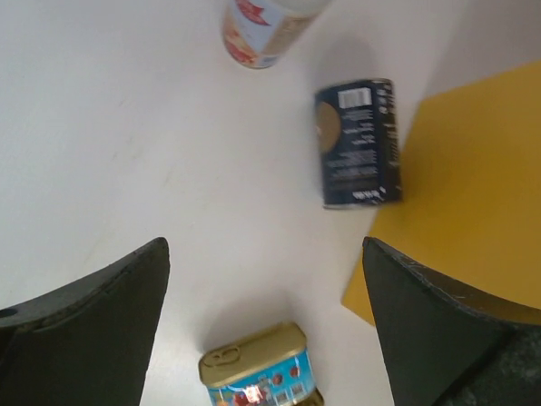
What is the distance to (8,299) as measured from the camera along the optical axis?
29.4cm

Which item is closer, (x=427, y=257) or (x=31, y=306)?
(x=31, y=306)

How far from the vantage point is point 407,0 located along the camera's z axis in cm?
37.9

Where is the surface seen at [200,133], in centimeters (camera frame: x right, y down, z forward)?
(-6.5, -6.4, 32.9)

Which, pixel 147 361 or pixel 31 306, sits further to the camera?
pixel 147 361

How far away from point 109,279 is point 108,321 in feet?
0.04

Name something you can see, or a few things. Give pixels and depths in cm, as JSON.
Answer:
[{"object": "white-lidded tube", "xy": [268, 21], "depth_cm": 24.3}, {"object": "tin", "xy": [260, 371], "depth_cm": 30.0}, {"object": "dark can", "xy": [359, 143], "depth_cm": 29.6}]

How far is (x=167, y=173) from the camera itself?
12.72 inches

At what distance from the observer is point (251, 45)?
0.29 m

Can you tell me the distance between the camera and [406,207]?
1.108ft

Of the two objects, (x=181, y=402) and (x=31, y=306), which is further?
(x=181, y=402)

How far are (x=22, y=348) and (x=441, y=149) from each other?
0.34 m

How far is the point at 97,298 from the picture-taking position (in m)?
0.09

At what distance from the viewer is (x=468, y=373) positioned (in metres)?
0.07

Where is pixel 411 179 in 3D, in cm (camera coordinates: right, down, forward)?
(13.9, -2.3, 34.7)

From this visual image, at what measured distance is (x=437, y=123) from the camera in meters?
0.34

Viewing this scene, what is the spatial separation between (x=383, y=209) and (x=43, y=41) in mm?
350

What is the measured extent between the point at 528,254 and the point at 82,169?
0.34 metres
